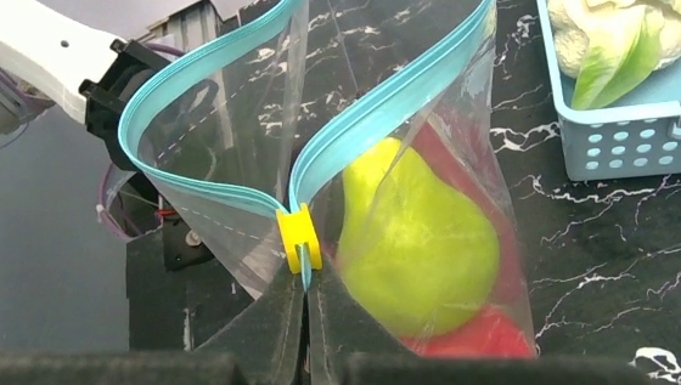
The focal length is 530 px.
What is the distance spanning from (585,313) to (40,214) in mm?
551

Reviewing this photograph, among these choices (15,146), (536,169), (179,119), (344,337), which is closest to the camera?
(344,337)

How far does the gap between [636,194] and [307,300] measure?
0.343 meters

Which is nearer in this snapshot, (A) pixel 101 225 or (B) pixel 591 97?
(B) pixel 591 97

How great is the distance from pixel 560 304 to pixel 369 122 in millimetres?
259

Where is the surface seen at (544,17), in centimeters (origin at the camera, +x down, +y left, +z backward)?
(-12.5, -14.5, -38.3)

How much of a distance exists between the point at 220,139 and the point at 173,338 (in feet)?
0.867

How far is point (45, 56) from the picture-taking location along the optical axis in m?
0.387

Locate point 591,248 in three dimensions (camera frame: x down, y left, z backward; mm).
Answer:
(38, -169, -363)

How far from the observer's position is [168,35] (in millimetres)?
714

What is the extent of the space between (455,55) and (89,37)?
350mm

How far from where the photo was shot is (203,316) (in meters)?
0.429

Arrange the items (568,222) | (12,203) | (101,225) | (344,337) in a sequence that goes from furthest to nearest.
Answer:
(12,203), (101,225), (568,222), (344,337)

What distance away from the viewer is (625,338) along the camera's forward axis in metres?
0.325

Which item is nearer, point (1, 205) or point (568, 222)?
point (568, 222)

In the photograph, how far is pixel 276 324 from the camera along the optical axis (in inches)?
3.66

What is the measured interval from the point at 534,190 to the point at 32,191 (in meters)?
0.553

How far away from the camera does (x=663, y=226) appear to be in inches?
14.05

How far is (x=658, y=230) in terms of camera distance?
0.357 metres

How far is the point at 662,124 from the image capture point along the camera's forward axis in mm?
325

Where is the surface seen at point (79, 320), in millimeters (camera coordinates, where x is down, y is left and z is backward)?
(117, 239, -468)

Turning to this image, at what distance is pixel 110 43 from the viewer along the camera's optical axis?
1.346 ft

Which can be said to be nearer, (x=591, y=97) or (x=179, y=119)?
(x=179, y=119)
